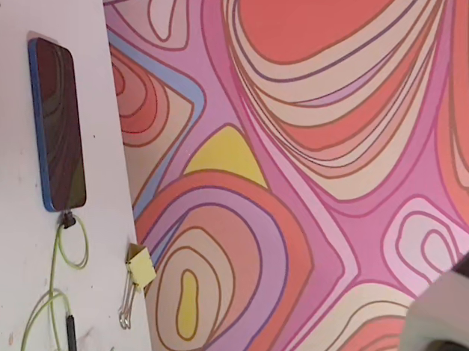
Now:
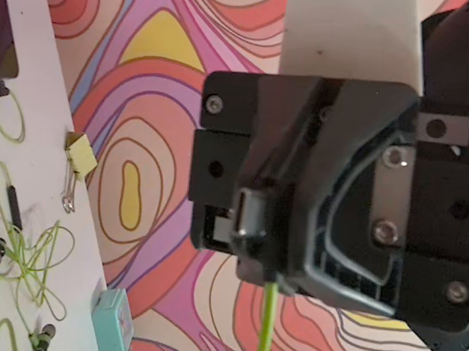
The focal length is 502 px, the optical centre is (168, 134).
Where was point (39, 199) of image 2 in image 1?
[96, 321]
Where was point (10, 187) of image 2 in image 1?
[69, 317]
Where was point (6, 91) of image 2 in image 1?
[73, 221]
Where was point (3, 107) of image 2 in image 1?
[69, 237]
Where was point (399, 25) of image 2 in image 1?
moved
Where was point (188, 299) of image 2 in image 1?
out of view
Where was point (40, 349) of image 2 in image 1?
out of view
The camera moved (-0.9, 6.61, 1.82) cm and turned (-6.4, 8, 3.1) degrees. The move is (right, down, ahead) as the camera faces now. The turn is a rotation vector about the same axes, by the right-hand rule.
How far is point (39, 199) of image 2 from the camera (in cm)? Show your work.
Same point in image 1: (96, 321)
Lens distortion: small, but non-square pixels can throw off triangulation
Depth ≈ 48.9 cm
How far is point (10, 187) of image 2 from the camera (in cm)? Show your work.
Same point in image 1: (69, 317)
Lens distortion: small, but non-square pixels can throw off triangulation
Depth ≈ 42.3 cm
